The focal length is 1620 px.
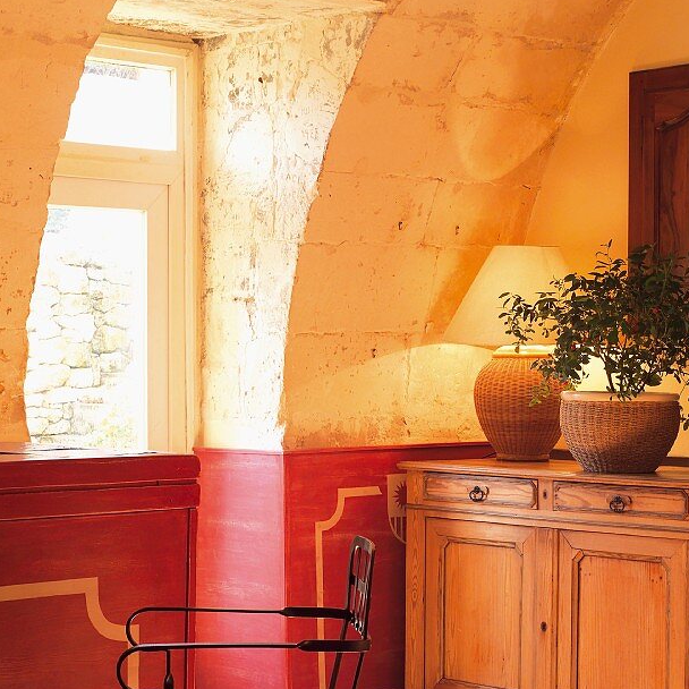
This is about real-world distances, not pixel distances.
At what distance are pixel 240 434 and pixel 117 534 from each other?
7.74 ft

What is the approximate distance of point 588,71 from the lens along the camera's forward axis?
596 cm

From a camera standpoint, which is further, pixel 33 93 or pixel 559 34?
pixel 559 34

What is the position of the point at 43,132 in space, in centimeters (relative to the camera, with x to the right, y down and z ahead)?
(-87, -61, 471)

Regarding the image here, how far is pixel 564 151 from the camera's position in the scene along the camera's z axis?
604 cm

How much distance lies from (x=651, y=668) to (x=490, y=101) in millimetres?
2102

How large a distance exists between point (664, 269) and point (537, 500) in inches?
33.4

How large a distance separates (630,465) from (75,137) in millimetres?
2187

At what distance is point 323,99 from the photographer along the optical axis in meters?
5.42

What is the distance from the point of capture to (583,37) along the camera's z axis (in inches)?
230

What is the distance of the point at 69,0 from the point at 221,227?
55.6 inches

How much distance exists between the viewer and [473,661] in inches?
213

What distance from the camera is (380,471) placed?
5813mm

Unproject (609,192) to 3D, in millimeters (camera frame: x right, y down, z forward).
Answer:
(961, -553, 5871)

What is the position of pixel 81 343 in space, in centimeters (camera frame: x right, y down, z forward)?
(-92, 0, 564)

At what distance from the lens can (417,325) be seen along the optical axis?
5945 millimetres

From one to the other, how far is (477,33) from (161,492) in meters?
2.62

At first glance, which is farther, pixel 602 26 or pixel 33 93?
pixel 602 26

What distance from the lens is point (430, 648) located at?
18.3 ft

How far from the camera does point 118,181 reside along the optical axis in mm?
5695
